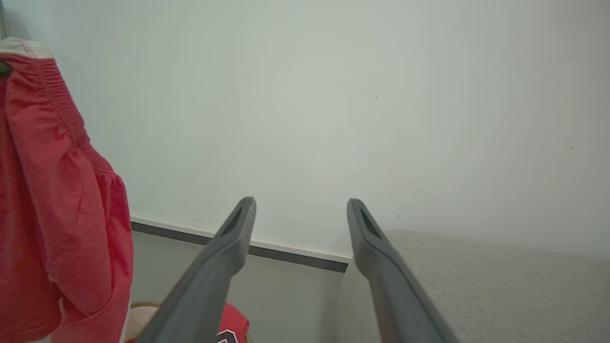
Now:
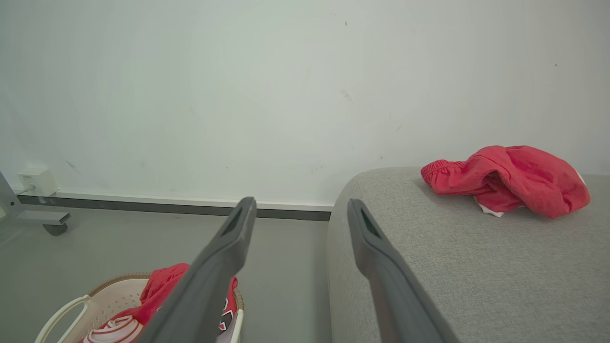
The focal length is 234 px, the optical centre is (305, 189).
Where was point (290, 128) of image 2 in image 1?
[316, 179]
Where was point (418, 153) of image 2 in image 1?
[436, 217]
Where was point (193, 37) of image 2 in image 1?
[243, 94]
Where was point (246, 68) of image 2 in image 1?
[284, 124]
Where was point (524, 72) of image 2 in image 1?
[542, 153]
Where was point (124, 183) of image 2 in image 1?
[154, 208]
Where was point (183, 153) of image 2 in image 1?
[214, 189]
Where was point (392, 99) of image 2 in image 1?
[414, 165]
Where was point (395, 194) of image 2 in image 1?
[414, 260]
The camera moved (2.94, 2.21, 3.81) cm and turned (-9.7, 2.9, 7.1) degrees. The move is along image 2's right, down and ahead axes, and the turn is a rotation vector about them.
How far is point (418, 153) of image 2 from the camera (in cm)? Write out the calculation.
Same point in image 1: (436, 217)
Lens distortion: small
Corrected for the turn = (436, 217) rotated by (9.7, -2.9, -7.1) degrees = (421, 162)
Parallax in y = 162 - 153 = 9 px, too small to triangulate
Estimated depth ≈ 70.1 cm
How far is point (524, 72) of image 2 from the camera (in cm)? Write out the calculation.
Same point in image 1: (542, 153)
Lens distortion: too large to triangulate
Estimated depth ≈ 56.6 cm
